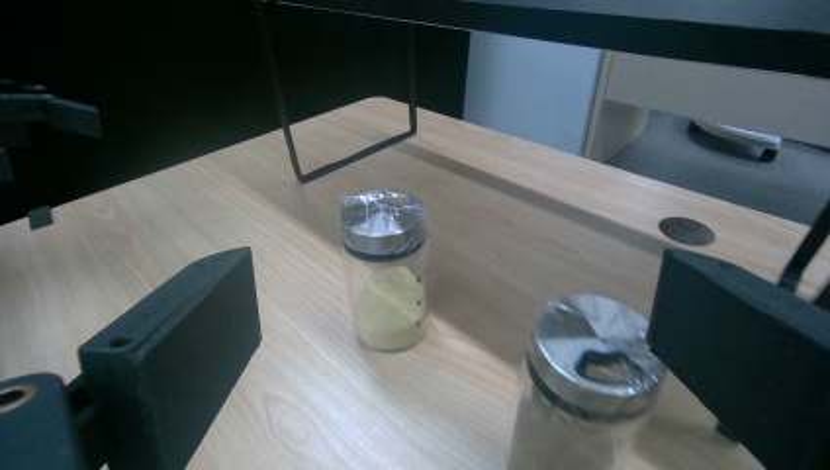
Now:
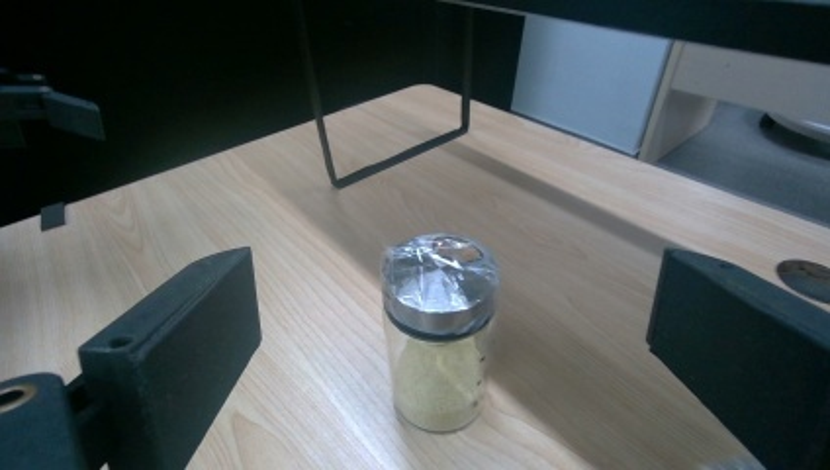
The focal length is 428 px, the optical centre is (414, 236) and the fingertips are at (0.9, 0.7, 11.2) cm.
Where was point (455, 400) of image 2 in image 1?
[401, 319]
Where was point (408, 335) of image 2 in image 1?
[359, 260]
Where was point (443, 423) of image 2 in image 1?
[394, 341]
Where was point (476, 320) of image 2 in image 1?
[409, 243]
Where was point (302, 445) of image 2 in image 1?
[281, 368]
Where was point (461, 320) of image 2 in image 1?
[397, 242]
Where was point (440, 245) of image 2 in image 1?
[382, 196]
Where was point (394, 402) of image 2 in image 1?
[356, 333]
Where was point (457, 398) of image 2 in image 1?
[403, 316]
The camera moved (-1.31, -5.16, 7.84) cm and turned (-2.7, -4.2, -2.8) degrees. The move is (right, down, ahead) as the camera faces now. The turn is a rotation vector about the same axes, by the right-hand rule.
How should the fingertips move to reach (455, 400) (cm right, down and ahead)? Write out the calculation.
Same point in image 1: (401, 319)
Lens distortion: small
With the camera's turn undone = (401, 319) rotated by (2.7, 4.2, 2.8) degrees = (429, 298)
Parallax in y = 298 - 400 = -102 px
Pixels from centre = 298 - 236 = 62 px
Depth = (focal length * move down - pixels from centre * move ahead) / parallax = (428 * (-5.16) - 62 * 7.84) / (-102) = (-2208.48 - 486.08) / (-102) = -2694.56 / (-102) = 26.4 cm
Right of the camera = (x - centre x) * depth / focal length = (455 - 414) * 26.4 / 428 = 2.5 cm
Down from the camera = (y - centre y) * depth / focal length = (400 - 236) * 26.4 / 428 = 10.1 cm
Offset = (right, down, depth) - fingertips = (2.5, 10.1, 26.4) - (0.9, 0.7, 11.2) = (1.6, 9.4, 15.2) cm
Would closing now pinch that exact spot? no
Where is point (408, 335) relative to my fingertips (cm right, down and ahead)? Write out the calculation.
Same point in image 1: (359, 260)
Lens distortion: small
With the camera's turn undone = (359, 260) rotated by (2.7, 4.2, 2.8) degrees = (390, 238)
Parallax in y = 238 - 335 = -97 px
Pixels from centre = 238 - 236 = 2 px
Depth = (focal length * move down - pixels from centre * move ahead) / parallax = (428 * (-5.16) - 2 * 7.84) / (-97) = (-2208.48 - 15.68) / (-97) = -2224.16 / (-97) = 22.9 cm
Right of the camera = (x - centre x) * depth / focal length = (408 - 414) * 22.9 / 428 = -0.3 cm
Down from the camera = (y - centre y) * depth / focal length = (335 - 236) * 22.9 / 428 = 5.3 cm
Offset = (right, down, depth) - fingertips = (-0.3, 5.3, 22.9) - (0.9, 0.7, 11.2) = (-1.2, 4.6, 11.7) cm
Would closing now pinch that exact spot? no
